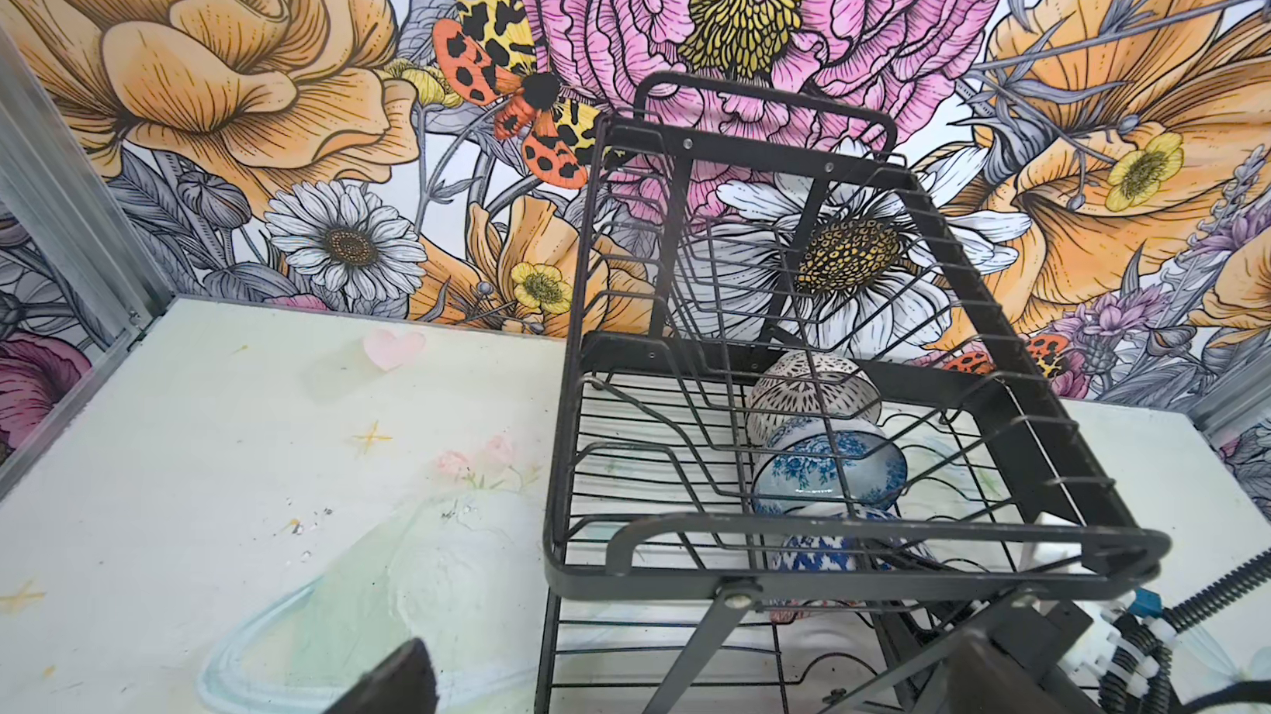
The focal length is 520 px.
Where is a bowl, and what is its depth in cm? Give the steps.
Pixel: (787, 389)
Endpoints: (747, 405), (867, 379)
Apparent size = sqrt((867 - 747)^2 + (405 - 379)^2) = 123 px
Real size: about 9.7 cm
Depth = focal length * real size / apparent size = 520 * 9.7 / 123 = 41.0 cm
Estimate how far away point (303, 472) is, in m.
0.394
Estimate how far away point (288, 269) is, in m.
0.485
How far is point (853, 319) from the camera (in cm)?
55.3
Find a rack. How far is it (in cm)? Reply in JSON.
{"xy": [673, 670], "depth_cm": 20.6}
